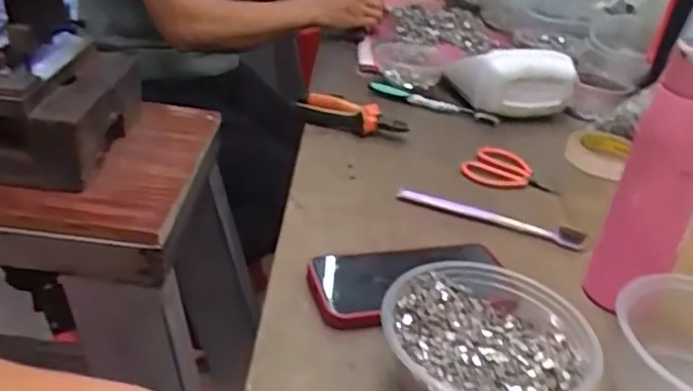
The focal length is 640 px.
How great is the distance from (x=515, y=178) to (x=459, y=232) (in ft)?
0.44

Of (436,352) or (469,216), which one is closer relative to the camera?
(436,352)

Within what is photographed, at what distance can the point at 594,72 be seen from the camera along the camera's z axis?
3.318 feet

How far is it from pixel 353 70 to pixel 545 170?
0.33 metres

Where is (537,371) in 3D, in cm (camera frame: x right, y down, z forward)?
(11.9, 10.9, 39.7)

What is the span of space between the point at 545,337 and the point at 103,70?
0.56 m

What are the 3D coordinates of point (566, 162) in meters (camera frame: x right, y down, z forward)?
(0.274, -0.041, 0.797)

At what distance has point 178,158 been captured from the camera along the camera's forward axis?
0.76 meters

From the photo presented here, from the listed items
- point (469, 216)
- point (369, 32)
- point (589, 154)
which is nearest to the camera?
point (469, 216)

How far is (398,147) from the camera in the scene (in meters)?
0.77

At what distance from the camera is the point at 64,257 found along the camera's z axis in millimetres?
639

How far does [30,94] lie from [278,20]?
560 millimetres

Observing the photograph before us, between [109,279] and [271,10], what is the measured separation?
0.58 metres

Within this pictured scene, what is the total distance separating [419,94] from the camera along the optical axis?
899 mm

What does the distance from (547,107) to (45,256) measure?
649mm

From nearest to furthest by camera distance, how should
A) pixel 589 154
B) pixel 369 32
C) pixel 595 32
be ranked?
pixel 589 154, pixel 595 32, pixel 369 32

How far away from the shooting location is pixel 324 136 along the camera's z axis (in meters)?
0.77

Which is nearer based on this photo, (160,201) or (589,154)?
(160,201)

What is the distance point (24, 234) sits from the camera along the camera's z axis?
24.50 inches

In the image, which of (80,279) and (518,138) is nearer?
(80,279)

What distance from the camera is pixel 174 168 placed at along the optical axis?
2.401ft

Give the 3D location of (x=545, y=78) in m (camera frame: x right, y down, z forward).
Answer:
(0.269, -0.159, 0.871)

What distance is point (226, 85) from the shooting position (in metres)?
1.17
